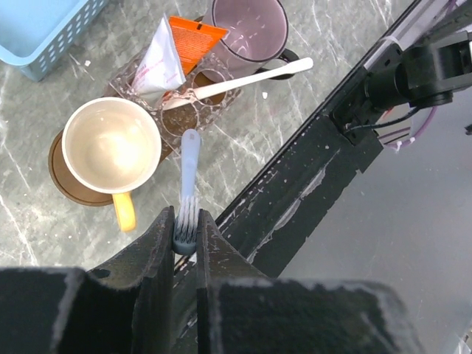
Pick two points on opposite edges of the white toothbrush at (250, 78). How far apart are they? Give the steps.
Physical span ~ 14.1 cm
Opposite edges: (163, 104), (313, 61)
Span in the image = sqrt((313 - 163)**2 + (104 - 61)**2) = 156 px
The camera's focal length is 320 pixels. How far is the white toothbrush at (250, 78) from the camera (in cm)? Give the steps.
Distance from the camera = focal length * physical span / span in the image = 320 * 14.1 / 156 = 28.9 cm
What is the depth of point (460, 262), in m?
0.591
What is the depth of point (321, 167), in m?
0.488
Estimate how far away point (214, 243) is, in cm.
9.9
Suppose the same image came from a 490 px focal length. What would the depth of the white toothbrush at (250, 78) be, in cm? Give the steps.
Distance from the camera = focal length * physical span / span in the image = 490 * 14.1 / 156 = 44.3 cm
